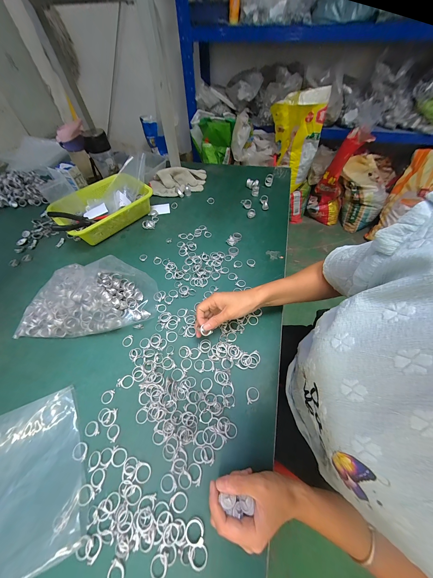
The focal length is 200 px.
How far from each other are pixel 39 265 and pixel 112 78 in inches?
94.93

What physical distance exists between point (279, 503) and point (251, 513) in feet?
0.12

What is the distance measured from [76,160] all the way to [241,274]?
0.75 m

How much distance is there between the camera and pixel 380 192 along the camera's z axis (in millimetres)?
1428

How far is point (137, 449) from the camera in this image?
31.7cm

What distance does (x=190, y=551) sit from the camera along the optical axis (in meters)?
0.25

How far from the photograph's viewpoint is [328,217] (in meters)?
1.66

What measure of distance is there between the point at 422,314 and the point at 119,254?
60.4 centimetres

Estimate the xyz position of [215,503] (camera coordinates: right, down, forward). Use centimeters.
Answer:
(-0.1, 25.4, 23.5)

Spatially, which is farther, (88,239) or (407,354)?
(88,239)

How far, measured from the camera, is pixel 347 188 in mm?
1461

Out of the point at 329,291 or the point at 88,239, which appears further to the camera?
the point at 88,239

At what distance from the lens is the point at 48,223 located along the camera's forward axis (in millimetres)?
645

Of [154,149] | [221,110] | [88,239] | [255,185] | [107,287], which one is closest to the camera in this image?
[107,287]

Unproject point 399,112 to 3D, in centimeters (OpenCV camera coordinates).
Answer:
(112.6, -108.4, 122.2)

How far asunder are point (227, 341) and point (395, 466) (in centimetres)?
27.4

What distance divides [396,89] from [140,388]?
6.180 feet

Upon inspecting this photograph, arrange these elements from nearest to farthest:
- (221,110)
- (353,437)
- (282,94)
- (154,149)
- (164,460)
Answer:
(353,437)
(164,460)
(282,94)
(221,110)
(154,149)

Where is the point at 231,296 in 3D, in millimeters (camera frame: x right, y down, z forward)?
(26, 14, 350)

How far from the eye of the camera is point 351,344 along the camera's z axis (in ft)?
0.69

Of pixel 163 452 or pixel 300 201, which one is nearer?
pixel 163 452

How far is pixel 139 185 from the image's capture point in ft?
2.04

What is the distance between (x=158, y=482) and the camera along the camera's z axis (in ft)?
0.97
